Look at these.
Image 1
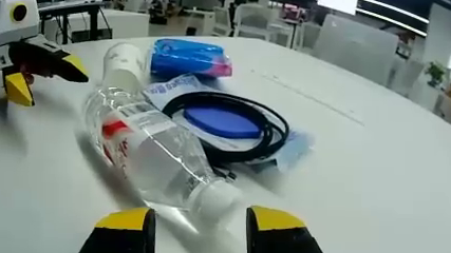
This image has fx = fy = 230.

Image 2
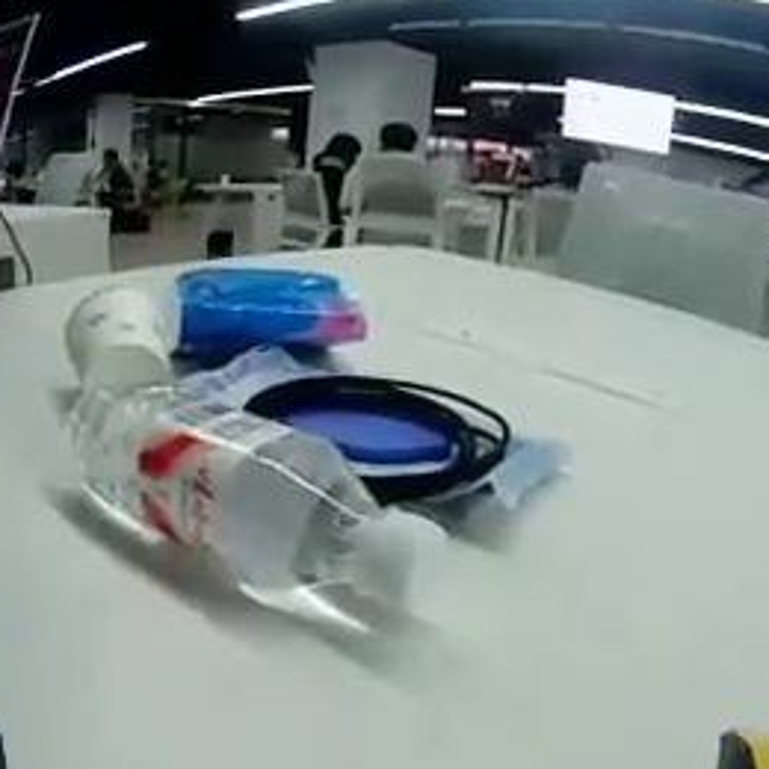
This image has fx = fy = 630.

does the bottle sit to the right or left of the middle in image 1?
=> left
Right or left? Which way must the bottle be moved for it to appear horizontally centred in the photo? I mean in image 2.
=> right
